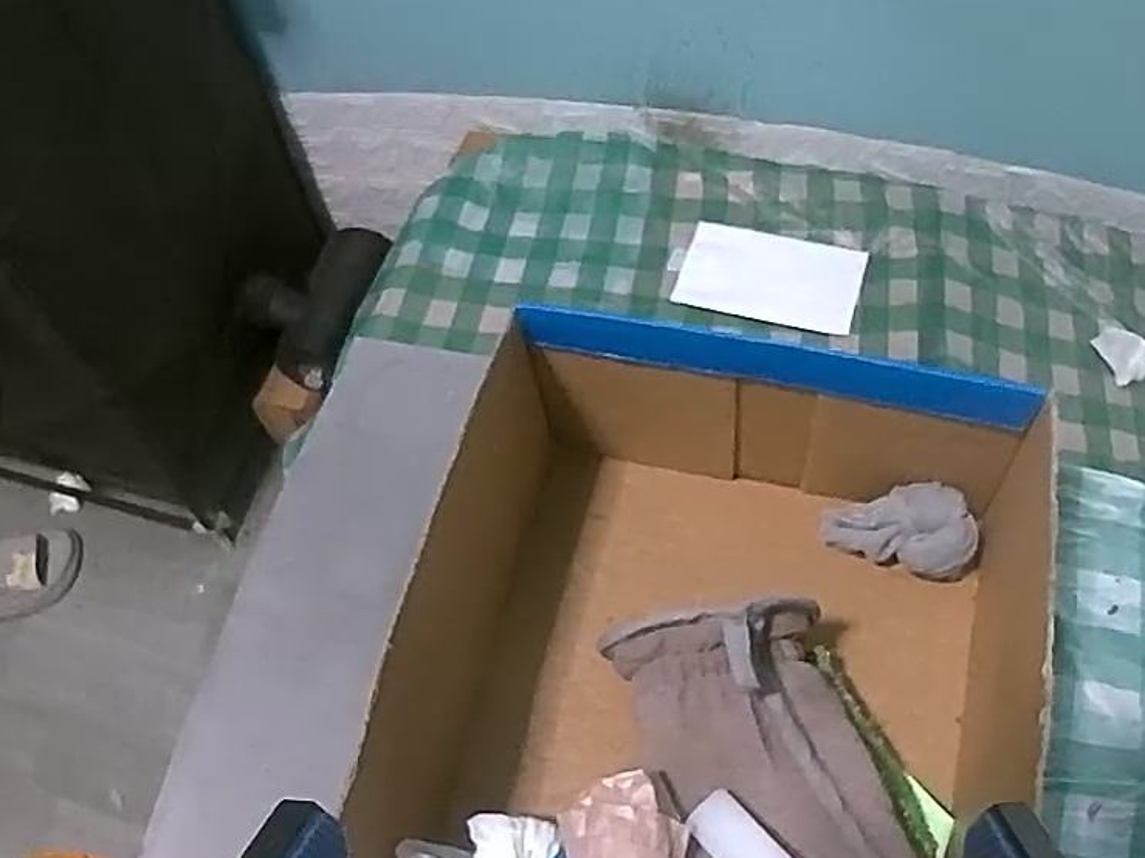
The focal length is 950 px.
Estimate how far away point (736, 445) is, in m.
0.442
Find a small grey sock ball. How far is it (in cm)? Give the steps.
Position in the image: (905, 527)
Edge pixels: (820, 531), (981, 531)
Apparent span = 981 - 820 = 161 px
Physical span ~ 7.6 cm
Depth = focal length * physical span / apparent span = 950 * 7.6 / 161 = 44.8 cm
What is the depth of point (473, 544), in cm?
38.9
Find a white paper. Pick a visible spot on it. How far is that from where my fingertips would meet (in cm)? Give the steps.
Where the fingertips would meet: pixel (646, 804), depth ~ 13.1 cm
White paper: pixel (770, 271), depth ~ 96.5 cm
Ahead = object depth - fingertip depth = 96.5 - 13.1 = 83.4 cm
Right of the fingertips ~ 13.0 cm
Down from the fingertips ~ -33.6 cm
Total distance = sqrt(ahead**2 + right**2 + down**2) = sqrt(83.4**2 + 13.0**2 + (-33.6)**2) = 90.8 cm
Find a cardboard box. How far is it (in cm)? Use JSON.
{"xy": [437, 597], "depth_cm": 36.1}
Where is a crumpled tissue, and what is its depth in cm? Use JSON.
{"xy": [1128, 353], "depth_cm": 88.2}
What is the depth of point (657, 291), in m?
0.973
